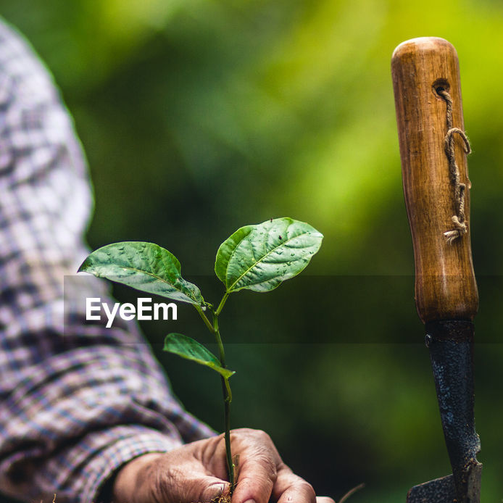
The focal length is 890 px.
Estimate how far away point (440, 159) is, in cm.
42.4
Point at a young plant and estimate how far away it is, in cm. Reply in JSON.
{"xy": [232, 267], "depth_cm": 43.7}
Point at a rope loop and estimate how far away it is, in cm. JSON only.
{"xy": [454, 168], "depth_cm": 42.2}
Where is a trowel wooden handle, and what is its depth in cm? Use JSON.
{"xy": [435, 176], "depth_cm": 42.4}
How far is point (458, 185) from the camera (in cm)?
42.1
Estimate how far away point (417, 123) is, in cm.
42.6
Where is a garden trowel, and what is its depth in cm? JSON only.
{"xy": [440, 290], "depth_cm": 42.2}
